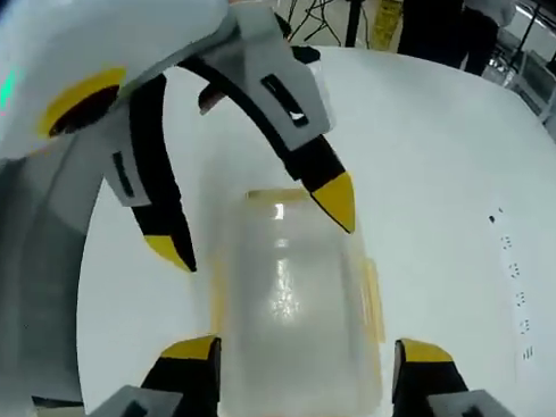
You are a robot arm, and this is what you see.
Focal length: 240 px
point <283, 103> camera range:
86 millimeters.
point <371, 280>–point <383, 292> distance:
19 millimeters.
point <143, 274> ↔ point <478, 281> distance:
397 millimeters.
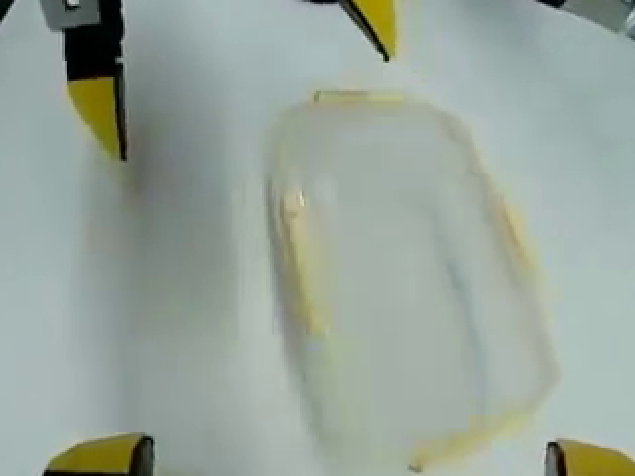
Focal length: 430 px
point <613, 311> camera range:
282 millimeters.
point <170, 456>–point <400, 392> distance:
130 millimeters.
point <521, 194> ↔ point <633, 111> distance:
322 millimeters.
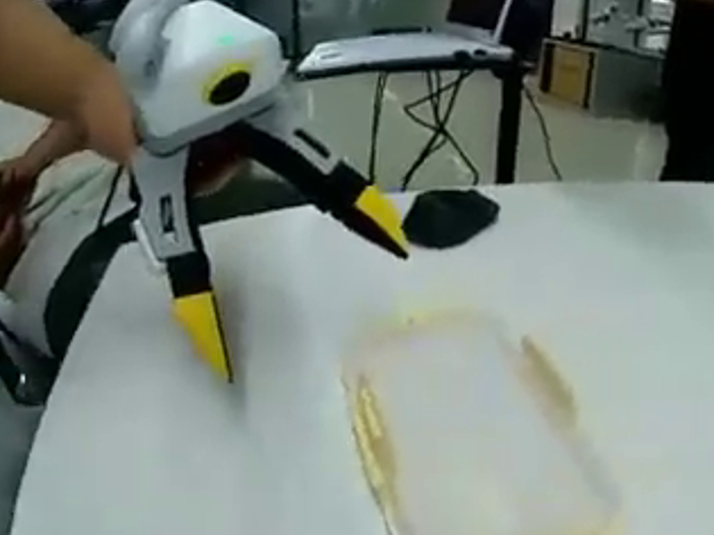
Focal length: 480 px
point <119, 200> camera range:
818 millimeters.
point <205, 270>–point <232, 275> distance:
164 millimeters.
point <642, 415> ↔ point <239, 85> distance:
280 millimeters.
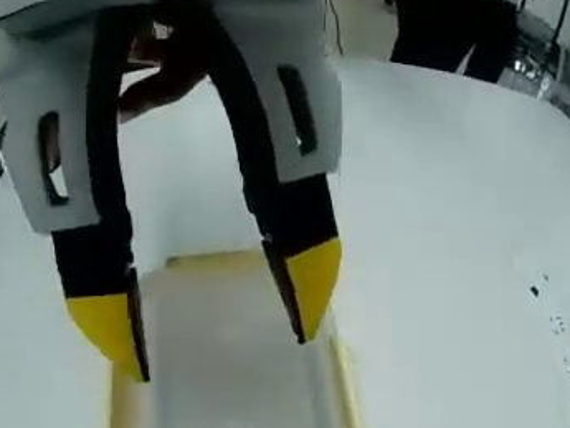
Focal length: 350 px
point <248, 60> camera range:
90 millimeters.
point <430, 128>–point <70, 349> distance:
492 millimeters.
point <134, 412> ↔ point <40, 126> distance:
194 millimeters.
